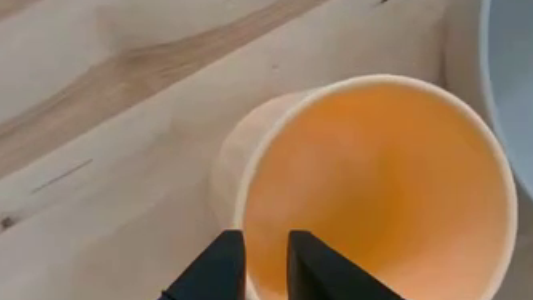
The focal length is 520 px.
Prompt: Is a small rightward camera yaw a good way to centre the cup seen at x=360, y=162?
Response: yes

Prompt: If a marble started at the cup seen at x=360, y=162 and rolled straight toward the left edge of the photo, would it cross the photo's centre line?
Response: yes

